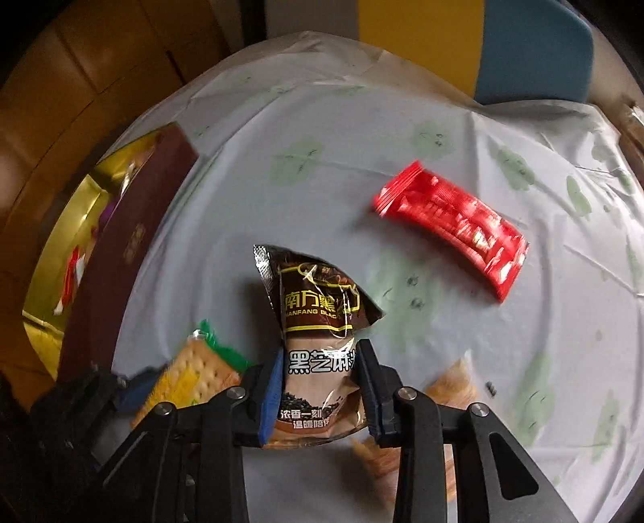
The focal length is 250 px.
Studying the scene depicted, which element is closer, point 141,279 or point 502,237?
point 502,237

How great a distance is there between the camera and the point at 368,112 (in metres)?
0.224

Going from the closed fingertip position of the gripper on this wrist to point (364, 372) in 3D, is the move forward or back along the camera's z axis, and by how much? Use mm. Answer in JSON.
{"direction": "back", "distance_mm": 34}

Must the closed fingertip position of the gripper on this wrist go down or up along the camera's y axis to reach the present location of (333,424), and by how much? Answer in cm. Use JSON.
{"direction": "down", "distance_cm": 2.7}

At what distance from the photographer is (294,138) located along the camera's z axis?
0.712ft

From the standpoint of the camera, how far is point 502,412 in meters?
0.106

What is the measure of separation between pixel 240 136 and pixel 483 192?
249mm

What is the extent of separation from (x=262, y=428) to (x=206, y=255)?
144 mm

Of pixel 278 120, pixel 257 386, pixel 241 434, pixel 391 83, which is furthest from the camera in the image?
pixel 391 83

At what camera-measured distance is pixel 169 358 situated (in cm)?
14.6

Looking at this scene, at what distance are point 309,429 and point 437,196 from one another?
0.543 feet

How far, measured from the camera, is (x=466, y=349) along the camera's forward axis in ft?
0.418

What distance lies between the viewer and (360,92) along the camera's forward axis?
244 mm

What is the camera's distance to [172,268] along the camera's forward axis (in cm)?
17.5

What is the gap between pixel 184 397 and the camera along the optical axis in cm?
11.6

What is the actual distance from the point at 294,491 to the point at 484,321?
0.156m

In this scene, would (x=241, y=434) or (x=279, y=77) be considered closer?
(x=241, y=434)

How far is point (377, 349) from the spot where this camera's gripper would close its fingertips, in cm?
3.3

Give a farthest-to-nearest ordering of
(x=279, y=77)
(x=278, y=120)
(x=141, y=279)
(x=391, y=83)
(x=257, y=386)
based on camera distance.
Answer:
(x=391, y=83)
(x=279, y=77)
(x=278, y=120)
(x=141, y=279)
(x=257, y=386)

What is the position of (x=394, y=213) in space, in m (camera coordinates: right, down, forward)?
(0.050, -0.045, 0.157)

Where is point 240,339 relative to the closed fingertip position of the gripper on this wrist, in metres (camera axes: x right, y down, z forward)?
(-0.051, 0.000, 0.019)

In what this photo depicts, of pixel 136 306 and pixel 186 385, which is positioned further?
pixel 136 306

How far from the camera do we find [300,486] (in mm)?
107

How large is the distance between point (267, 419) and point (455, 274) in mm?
139

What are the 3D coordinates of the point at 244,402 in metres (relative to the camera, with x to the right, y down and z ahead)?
(-0.027, 0.044, 0.078)

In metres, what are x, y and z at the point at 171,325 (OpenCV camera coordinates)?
(-0.109, 0.033, 0.157)

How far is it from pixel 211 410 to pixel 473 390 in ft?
0.413
